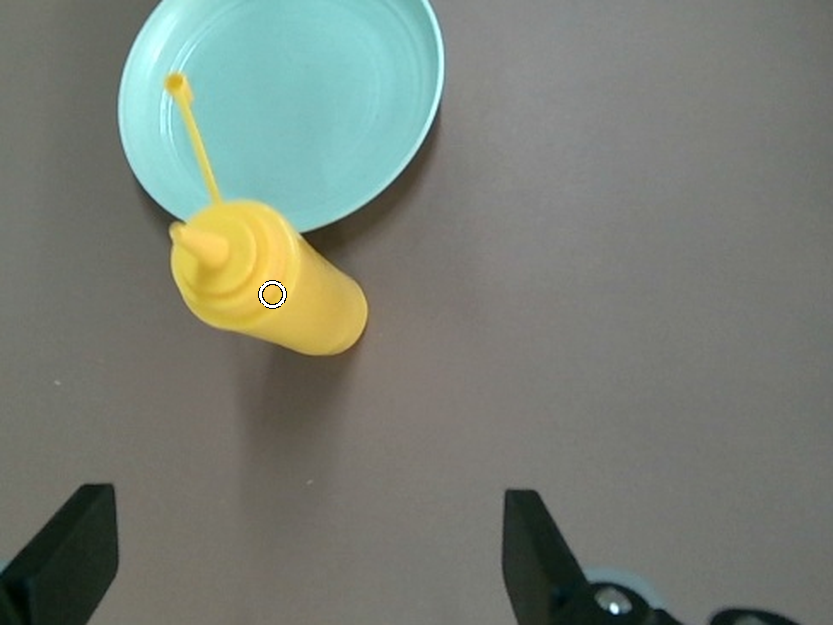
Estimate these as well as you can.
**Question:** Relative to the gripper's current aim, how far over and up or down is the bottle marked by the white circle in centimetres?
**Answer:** 1.9 to the left and 4.0 up

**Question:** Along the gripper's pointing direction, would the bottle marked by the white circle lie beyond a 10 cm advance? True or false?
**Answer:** False.

